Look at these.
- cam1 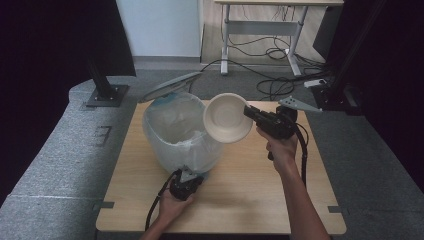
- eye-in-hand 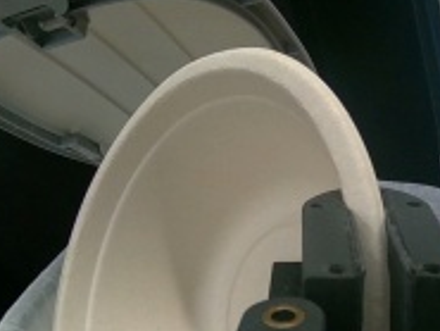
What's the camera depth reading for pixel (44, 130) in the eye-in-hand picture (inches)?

Roughly 13.9 inches.

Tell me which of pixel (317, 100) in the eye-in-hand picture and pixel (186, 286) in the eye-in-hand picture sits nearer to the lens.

Pixel (317, 100) in the eye-in-hand picture.

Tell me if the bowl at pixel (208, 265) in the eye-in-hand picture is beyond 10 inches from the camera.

No.

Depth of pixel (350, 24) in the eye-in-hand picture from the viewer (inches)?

Roughly 58.0 inches.

